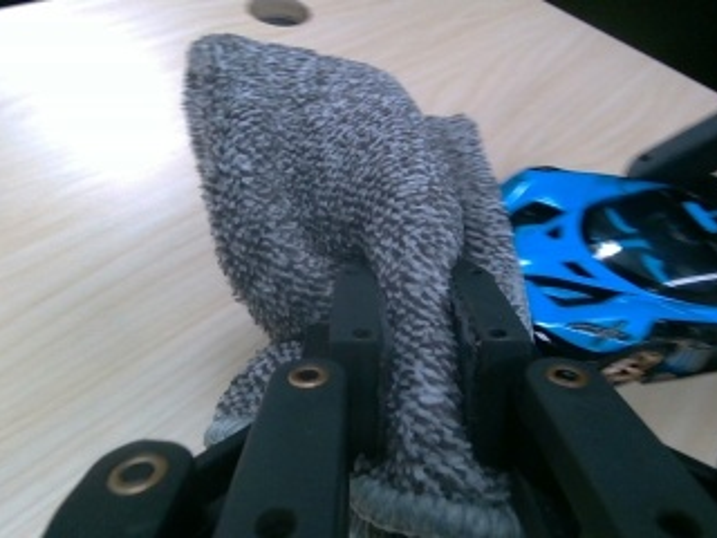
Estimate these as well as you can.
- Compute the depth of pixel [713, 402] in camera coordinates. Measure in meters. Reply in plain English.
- Pixel [713, 402] sits 0.225 m from the camera.
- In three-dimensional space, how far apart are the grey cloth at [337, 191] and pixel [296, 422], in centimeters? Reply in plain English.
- The estimated distance from pixel [296, 422] to the grey cloth at [337, 191] is 5.8 cm.
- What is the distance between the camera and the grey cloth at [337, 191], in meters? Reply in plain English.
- From the lens, the grey cloth at [337, 191] is about 0.106 m away.
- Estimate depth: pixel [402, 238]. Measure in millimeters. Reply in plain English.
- The depth of pixel [402, 238] is 95 mm.
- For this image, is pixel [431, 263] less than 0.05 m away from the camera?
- no
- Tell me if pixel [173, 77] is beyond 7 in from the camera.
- yes
